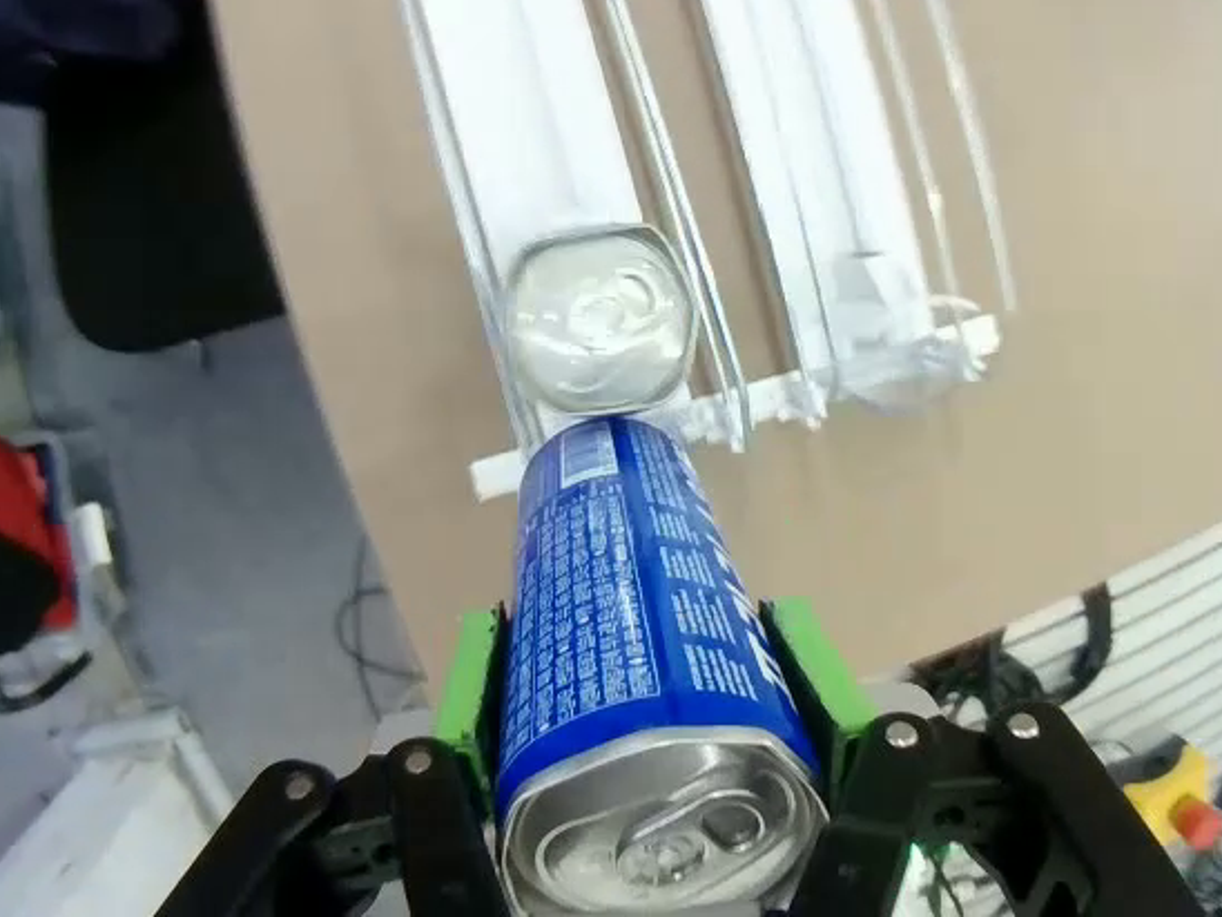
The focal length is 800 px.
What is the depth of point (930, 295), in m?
0.35
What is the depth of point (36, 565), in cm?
104.9
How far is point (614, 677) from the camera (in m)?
0.11
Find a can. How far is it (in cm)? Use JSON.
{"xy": [658, 766], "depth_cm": 10.0}
